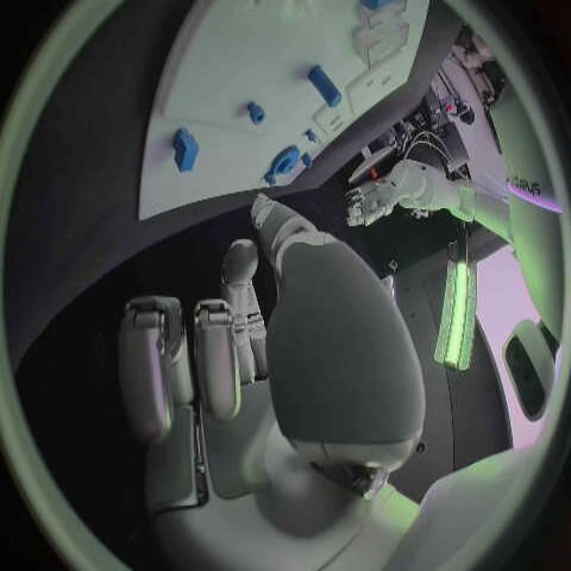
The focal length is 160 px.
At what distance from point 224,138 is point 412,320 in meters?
2.353

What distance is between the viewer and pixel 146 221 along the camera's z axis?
15.4 centimetres

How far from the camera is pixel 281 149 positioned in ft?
0.769

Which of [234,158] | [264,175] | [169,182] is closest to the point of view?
[169,182]

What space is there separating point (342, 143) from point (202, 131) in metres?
0.426

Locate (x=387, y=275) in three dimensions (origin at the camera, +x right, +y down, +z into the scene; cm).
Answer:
(191.6, -15.0, 253.4)

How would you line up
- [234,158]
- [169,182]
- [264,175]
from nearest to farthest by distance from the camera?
[169,182], [234,158], [264,175]

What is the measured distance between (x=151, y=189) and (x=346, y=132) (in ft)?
1.408

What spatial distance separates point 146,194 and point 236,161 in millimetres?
120

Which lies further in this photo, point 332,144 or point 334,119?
point 332,144

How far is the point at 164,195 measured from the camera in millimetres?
142

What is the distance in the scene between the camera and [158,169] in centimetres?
10.8

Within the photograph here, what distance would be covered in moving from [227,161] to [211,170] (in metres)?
0.024

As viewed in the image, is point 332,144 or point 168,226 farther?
point 332,144

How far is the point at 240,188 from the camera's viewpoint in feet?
0.883

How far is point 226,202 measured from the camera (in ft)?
0.957

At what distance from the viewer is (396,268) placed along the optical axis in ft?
7.979

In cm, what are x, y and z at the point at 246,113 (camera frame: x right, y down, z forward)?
(-3.2, -12.7, 11.2)

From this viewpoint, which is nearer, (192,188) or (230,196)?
(192,188)

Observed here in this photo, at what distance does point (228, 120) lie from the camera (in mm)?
107

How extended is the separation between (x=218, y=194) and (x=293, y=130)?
145mm

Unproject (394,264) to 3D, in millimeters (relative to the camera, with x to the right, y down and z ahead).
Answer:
(2011, -301, 2432)

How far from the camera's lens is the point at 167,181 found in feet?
0.420
